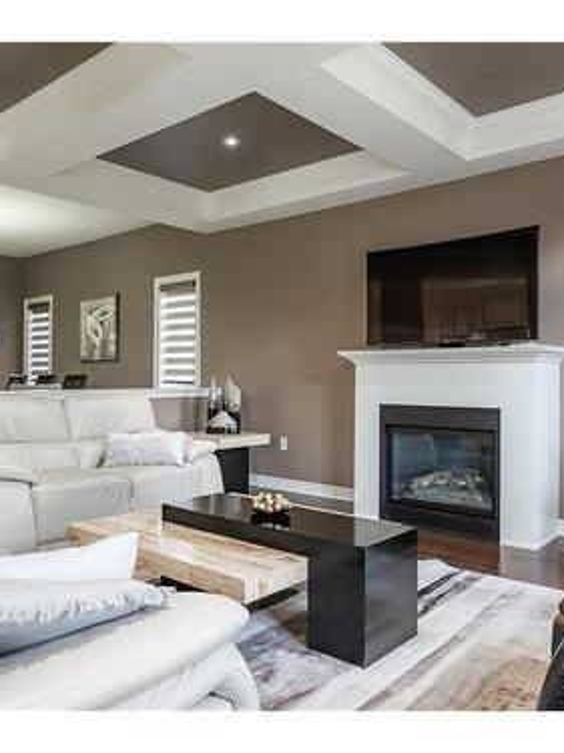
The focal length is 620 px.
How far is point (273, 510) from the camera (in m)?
2.855
